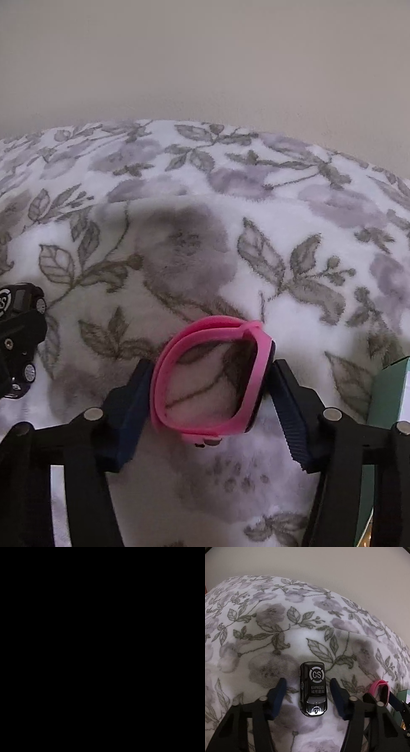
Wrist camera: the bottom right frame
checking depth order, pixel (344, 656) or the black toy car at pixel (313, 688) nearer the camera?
The black toy car at pixel (313, 688).
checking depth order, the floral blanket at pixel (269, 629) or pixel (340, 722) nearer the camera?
Pixel (340, 722).
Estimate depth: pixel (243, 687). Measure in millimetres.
Roughly 105 millimetres.
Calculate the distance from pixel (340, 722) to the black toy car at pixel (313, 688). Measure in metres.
Roughly 0.074 metres.
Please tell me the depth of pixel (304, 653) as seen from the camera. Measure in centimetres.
Roughly 14.7 centimetres.
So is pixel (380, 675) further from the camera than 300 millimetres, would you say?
No.
